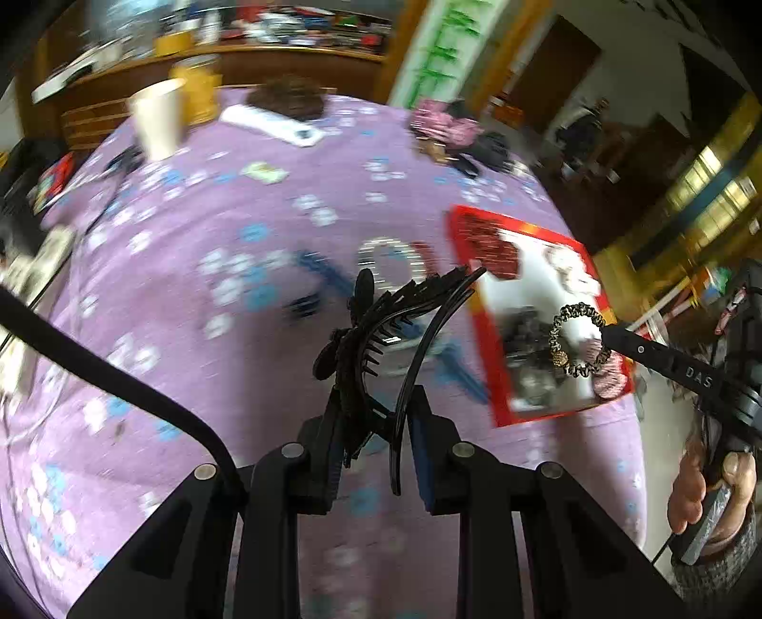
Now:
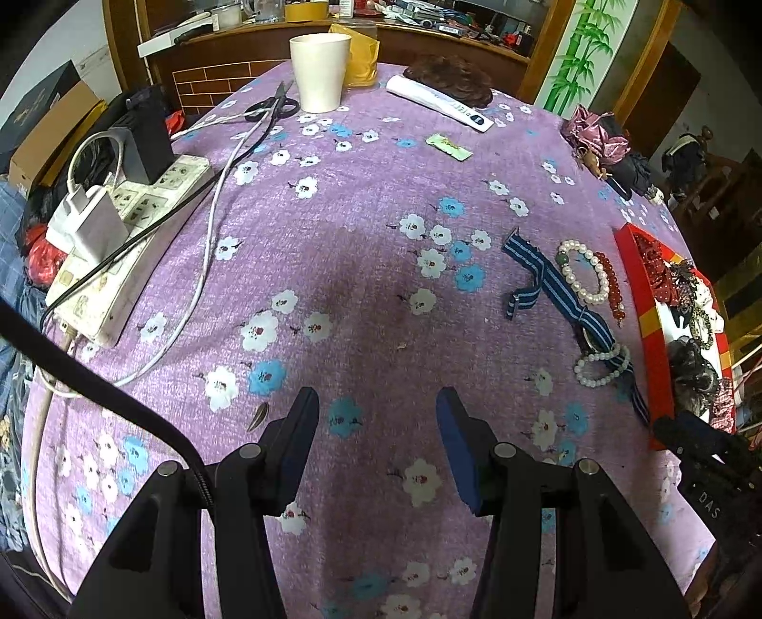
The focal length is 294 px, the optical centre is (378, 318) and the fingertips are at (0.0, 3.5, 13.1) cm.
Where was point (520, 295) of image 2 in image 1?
[302, 304]
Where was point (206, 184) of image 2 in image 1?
[70, 253]
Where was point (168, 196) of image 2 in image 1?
[45, 269]
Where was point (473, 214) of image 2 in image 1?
[273, 236]
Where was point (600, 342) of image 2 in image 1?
[404, 331]
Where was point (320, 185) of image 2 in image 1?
[151, 236]
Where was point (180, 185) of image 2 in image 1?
[54, 257]
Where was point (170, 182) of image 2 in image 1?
[46, 254]
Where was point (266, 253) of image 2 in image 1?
[111, 306]
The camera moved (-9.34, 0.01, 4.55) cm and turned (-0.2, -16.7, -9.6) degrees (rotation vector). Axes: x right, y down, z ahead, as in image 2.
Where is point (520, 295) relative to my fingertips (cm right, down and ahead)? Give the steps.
Match in image 1: (302, 304)
Lens distortion: too large to triangulate
Depth ≈ 19.0 cm
Right of the camera ≈ 10.1 cm
Down from the camera ≈ -1.6 cm
From the fingertips = (right, down, depth) - fingertips = (10.1, -1.6, 19.0) - (0.0, 3.5, 13.1) = (10.1, -5.1, 5.9) cm
If I closed now, would that point be between the fingertips? no
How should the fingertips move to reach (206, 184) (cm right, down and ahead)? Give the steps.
Match in image 1: (70, 253)
Lens distortion: too large to triangulate
Depth ≈ 20.2 cm
Right of the camera ≈ -14.9 cm
Down from the camera ≈ -11.7 cm
From the fingertips = (right, down, depth) - fingertips = (-14.9, -11.7, 20.2) - (0.0, 3.5, 13.1) = (-14.9, -15.2, 7.1) cm
If I closed now, would that point be between the fingertips? no
